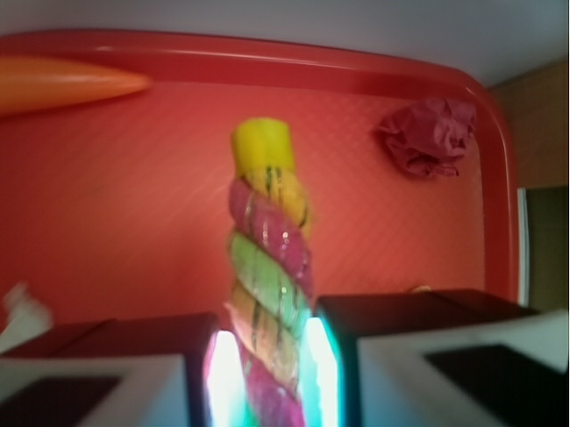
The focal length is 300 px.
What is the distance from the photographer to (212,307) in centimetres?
15.2

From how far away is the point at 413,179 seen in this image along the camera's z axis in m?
0.183

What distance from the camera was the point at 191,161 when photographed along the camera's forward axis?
0.149 metres

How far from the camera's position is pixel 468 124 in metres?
0.144

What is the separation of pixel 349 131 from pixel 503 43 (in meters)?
0.098

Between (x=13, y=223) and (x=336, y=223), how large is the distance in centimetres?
16.3

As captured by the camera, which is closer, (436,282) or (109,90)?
(109,90)

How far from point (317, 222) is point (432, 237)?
0.082 m

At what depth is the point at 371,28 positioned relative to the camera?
142 millimetres

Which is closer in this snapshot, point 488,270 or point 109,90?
point 109,90

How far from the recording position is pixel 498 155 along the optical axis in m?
0.188

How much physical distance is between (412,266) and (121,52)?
0.654 ft

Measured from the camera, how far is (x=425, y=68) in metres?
0.168

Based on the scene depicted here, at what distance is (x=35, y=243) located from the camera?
0.131 m

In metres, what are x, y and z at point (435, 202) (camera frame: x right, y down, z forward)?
(0.108, -0.010, 0.188)

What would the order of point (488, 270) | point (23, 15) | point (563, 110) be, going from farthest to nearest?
point (488, 270) > point (563, 110) > point (23, 15)

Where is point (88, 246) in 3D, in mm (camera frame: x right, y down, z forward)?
(-87, 14, 137)

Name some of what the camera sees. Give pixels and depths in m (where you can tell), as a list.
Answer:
- dark red cloth ball [428,135]: 0.144 m
- rope [266,259]
